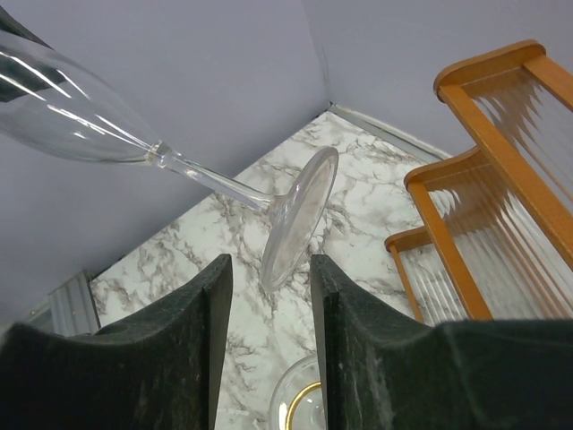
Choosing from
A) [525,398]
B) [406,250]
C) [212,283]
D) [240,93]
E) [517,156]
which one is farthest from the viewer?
[240,93]

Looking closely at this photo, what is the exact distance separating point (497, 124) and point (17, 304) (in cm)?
95.3

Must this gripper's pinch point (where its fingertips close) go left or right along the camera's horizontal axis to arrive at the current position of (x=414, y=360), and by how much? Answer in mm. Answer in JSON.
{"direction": "right", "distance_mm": 22}

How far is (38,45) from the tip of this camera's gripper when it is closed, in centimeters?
20.7

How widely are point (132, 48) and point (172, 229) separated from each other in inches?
14.87

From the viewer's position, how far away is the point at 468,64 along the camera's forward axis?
354 millimetres

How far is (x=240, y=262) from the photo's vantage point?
27.01 inches

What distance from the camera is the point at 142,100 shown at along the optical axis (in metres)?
0.70

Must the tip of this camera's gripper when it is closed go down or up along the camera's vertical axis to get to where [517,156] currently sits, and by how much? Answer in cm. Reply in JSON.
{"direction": "up", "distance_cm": 6.8}

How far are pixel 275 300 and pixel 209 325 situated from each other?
0.53m

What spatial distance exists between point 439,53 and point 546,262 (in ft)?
1.18

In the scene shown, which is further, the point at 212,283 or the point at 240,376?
the point at 240,376

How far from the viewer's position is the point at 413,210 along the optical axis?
0.64 metres

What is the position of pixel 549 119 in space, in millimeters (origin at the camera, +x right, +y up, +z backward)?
(237, 88, -316)

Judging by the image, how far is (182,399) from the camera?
0.241 ft

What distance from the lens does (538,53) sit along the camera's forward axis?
1.152 feet

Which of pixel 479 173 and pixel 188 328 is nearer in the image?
pixel 188 328

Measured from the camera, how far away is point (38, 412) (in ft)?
0.12

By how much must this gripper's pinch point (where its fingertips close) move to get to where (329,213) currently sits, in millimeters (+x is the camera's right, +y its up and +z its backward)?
(89, 24, -543)

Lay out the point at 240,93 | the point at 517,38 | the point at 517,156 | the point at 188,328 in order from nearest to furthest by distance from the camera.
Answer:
the point at 188,328 → the point at 517,156 → the point at 517,38 → the point at 240,93

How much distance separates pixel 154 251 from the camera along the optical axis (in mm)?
782

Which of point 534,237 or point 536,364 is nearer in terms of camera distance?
point 536,364

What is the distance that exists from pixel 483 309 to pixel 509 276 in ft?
0.41

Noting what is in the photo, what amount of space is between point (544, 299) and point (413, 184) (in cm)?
20.6

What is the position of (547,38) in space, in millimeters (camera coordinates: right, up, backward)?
(314, 216, -422)

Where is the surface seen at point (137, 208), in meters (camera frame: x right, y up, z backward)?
(-0.347, 0.019, -0.809)

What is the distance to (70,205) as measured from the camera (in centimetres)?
72.3
